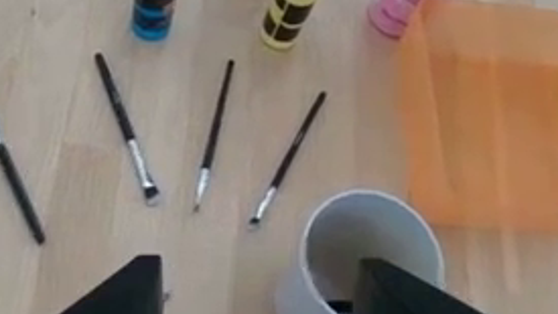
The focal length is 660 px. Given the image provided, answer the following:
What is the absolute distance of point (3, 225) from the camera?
1.490 feet

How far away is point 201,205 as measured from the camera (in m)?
0.503

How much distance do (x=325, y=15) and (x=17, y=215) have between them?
32.6cm

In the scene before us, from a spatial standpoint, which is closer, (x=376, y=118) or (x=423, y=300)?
(x=423, y=300)

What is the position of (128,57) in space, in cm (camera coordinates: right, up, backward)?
(-12.5, 8.2, -53.9)

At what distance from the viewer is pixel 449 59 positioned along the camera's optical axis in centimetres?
63.2

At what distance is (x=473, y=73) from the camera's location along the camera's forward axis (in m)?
0.632

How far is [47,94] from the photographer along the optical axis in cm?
50.6

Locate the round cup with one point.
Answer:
(354, 268)

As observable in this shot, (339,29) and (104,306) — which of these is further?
(339,29)

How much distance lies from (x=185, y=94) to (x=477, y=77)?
27.4 centimetres

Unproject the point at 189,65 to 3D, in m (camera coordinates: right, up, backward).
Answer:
(-0.076, 0.077, -0.552)

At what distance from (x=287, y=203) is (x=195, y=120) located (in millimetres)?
99

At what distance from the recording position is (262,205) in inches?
20.16

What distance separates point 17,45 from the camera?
0.516m

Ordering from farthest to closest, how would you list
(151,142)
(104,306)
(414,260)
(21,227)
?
1. (151,142)
2. (21,227)
3. (414,260)
4. (104,306)

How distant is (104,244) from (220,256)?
8.6 centimetres

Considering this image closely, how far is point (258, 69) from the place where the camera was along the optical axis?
1.868ft
